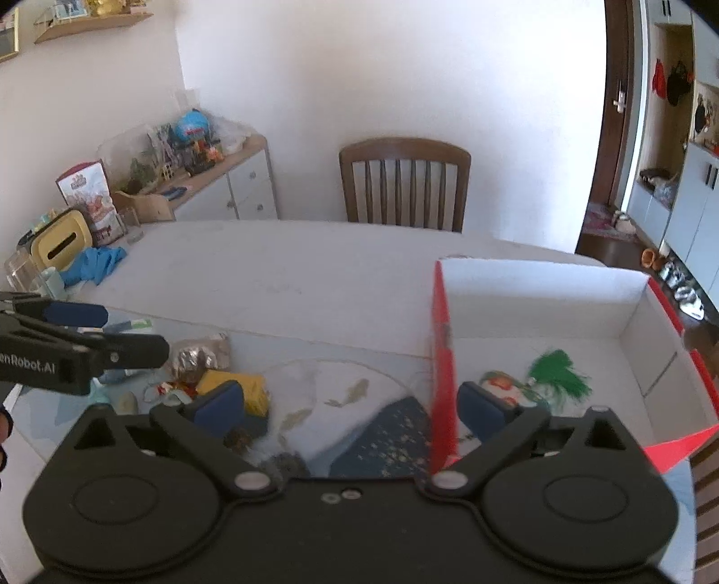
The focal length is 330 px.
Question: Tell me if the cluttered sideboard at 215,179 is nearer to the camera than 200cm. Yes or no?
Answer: yes

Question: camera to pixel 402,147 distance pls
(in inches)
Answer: approximately 40.9in

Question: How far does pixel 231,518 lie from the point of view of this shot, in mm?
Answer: approximately 46mm

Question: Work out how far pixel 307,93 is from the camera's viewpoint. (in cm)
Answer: approximately 104.2cm

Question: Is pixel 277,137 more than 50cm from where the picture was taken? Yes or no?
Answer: yes

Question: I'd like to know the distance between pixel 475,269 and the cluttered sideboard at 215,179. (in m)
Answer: approximately 0.895m

